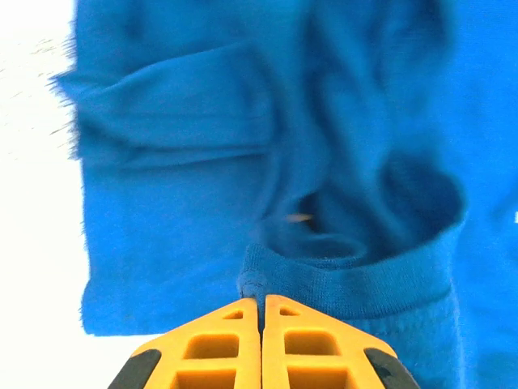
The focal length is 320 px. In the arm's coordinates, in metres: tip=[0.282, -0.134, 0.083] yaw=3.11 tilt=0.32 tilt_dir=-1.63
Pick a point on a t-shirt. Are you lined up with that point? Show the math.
T-shirt: pixel (202, 161)
Going straight down, the gripper lands at: (260, 248)
Error right in the image ~ -0.028 m
Error up in the image ~ 0.044 m
Image right, in the arm's axes = (cos(yaw), sin(yaw)) = (cos(3.11), sin(3.11)) = (-1.000, 0.032)
Image up, in the arm's axes = (-sin(yaw), cos(yaw)) = (-0.032, -1.000)
Move = error right * image right + error up * image up = -0.028 * (-1.000, 0.032) + 0.044 * (-0.032, -1.000) = (0.027, -0.045) m
New position = tip + move = (0.282, -0.134) + (0.027, -0.045) = (0.309, -0.179) m
Length of the move = sqrt(0.027**2 + (-0.045)**2) = 0.052 m
Lined up (within 0.02 m)? 0.052 >= 0.02, so no
